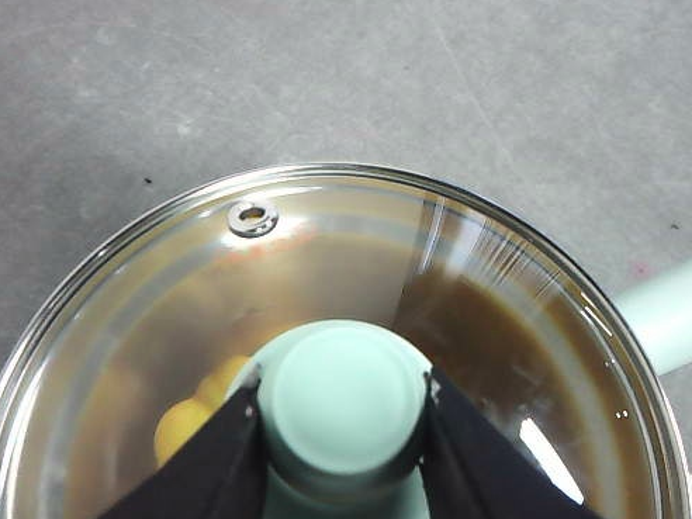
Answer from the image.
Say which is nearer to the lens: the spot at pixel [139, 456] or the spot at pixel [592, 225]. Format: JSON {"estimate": "spot at pixel [139, 456]"}
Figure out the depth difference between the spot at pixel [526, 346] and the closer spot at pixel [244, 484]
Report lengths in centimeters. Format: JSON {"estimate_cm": 7.5}
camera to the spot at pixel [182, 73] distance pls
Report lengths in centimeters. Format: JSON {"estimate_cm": 38.3}
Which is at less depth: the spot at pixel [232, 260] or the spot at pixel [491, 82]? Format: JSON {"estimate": "spot at pixel [232, 260]"}
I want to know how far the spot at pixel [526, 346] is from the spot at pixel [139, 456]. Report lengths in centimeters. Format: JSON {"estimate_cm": 10.5}
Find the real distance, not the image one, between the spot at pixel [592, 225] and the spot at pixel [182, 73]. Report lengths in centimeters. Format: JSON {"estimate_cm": 25.6}
